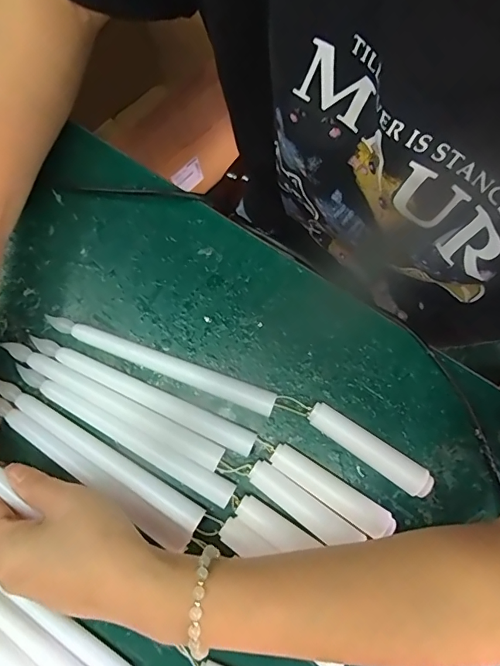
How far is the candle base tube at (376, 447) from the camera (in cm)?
29.9
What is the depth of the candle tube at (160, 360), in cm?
30.9
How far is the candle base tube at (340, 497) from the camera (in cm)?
29.5
